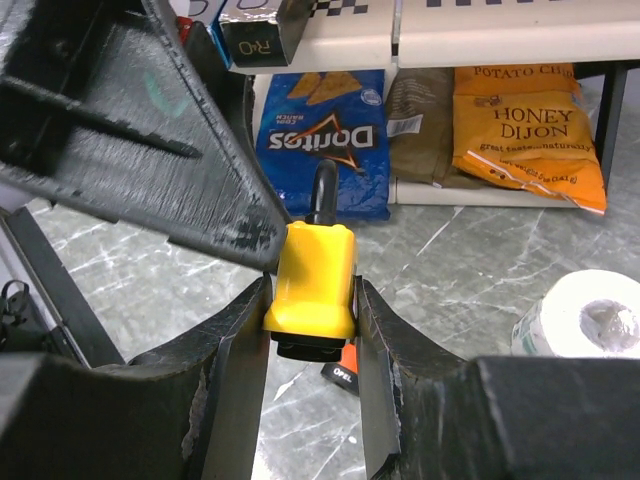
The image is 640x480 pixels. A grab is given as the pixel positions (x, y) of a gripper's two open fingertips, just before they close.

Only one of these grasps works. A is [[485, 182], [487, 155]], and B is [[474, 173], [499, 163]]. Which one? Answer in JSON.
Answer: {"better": "A", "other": "too_narrow"}

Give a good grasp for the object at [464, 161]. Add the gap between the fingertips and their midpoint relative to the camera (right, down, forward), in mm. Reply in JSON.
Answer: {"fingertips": [[476, 186], [482, 150]], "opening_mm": 51, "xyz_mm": [170, -78, 438]}

